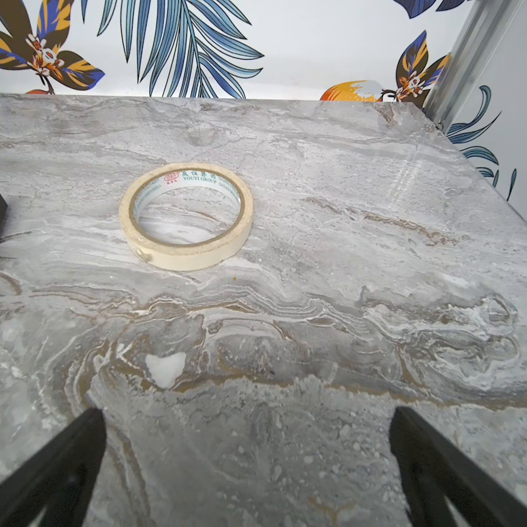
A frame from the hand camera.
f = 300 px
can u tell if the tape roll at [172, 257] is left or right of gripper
left

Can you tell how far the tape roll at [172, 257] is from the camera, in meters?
0.192 m

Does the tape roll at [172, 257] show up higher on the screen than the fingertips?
yes

